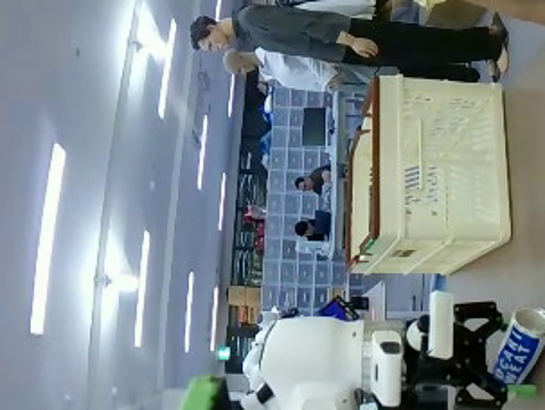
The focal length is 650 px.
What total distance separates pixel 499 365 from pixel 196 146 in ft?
17.16

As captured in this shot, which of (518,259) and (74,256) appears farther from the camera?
(74,256)

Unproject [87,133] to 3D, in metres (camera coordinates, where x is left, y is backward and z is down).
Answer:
(1.285, -4.364, -0.476)

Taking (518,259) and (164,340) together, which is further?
(164,340)

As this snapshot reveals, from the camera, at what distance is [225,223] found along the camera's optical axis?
5.86 meters

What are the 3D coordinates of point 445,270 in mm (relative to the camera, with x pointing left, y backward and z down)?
(-325, -1198, 126)

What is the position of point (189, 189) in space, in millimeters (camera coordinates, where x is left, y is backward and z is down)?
(749, -5847, -134)

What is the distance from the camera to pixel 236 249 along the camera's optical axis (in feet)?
18.92

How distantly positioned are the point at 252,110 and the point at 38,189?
2764 mm

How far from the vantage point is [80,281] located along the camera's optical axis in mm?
4213

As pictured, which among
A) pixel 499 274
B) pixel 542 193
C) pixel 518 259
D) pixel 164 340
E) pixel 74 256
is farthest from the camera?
pixel 164 340

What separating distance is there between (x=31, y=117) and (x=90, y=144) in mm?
966

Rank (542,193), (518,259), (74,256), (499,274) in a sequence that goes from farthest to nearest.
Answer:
(74,256) > (499,274) > (518,259) > (542,193)

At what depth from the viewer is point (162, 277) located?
18.753ft

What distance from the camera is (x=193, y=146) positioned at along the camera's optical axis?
5851 millimetres

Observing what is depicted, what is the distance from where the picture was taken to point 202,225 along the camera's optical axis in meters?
5.84

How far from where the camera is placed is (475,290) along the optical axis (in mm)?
1062

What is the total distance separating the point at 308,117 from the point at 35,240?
2.88m

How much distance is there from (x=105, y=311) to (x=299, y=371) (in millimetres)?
4155

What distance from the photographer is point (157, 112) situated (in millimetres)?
5445

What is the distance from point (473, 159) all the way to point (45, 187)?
317.5 cm

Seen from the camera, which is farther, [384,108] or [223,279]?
[223,279]

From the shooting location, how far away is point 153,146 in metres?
5.50
